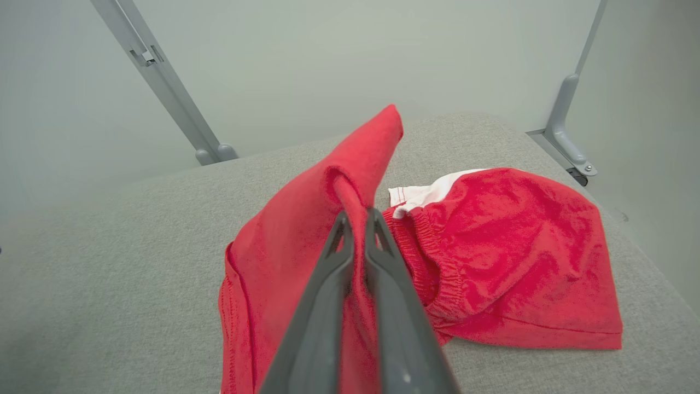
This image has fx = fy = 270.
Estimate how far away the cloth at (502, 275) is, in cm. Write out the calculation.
Physical size ≈ 14.9 cm
Endpoints: (501, 344), (504, 168)
Size in the image = √((504 - 501)² + (344 - 168)²) = 176 px
Depth = focal length · physical size / size in the image = 270 · 14.9 / 176 = 22.9 cm
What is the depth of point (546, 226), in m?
0.216
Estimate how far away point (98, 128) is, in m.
0.677
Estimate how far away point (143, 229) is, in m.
0.358
